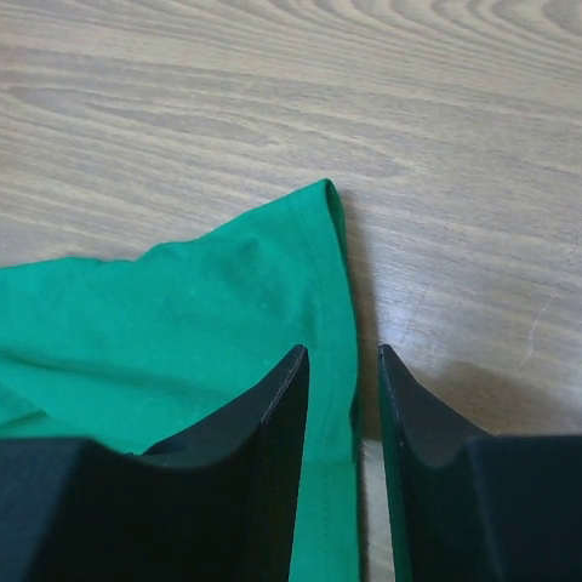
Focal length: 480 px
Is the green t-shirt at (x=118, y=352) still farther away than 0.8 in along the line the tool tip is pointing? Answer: yes
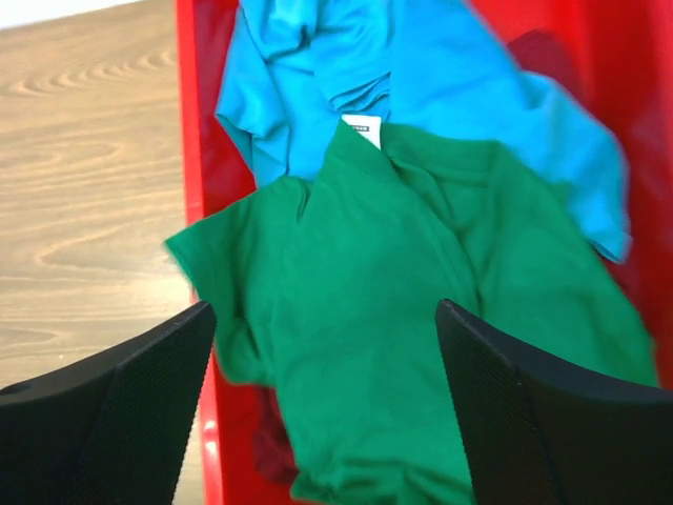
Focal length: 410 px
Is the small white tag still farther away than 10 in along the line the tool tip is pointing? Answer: no
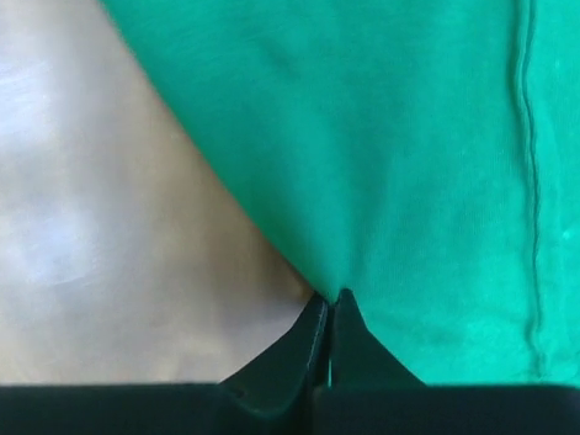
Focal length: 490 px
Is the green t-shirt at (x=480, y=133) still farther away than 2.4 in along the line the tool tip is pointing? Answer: no
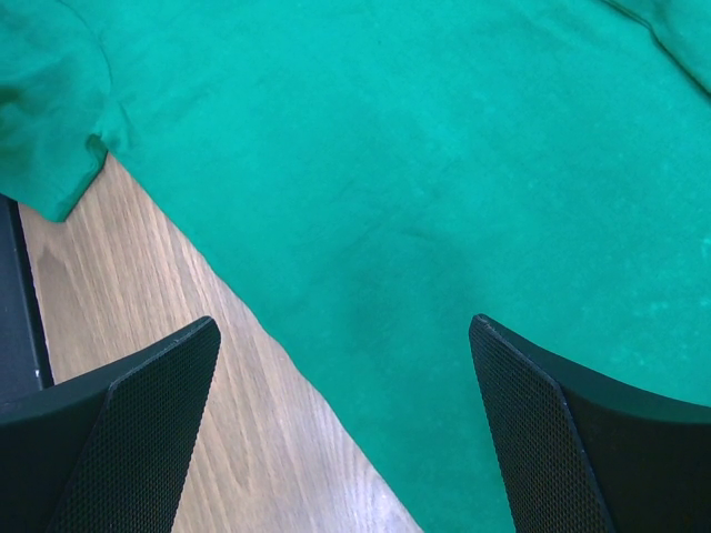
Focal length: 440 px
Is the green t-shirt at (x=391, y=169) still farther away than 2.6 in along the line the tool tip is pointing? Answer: yes
